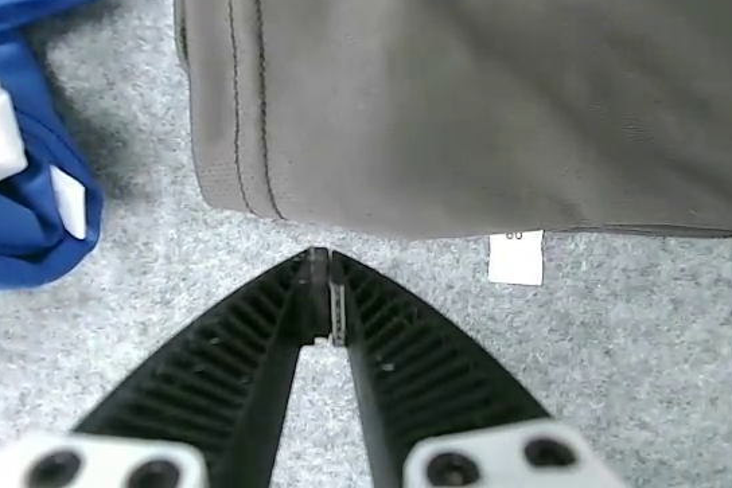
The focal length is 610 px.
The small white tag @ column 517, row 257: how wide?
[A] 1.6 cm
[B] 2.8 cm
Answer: A
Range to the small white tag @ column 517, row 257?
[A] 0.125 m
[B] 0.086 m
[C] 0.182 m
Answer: C
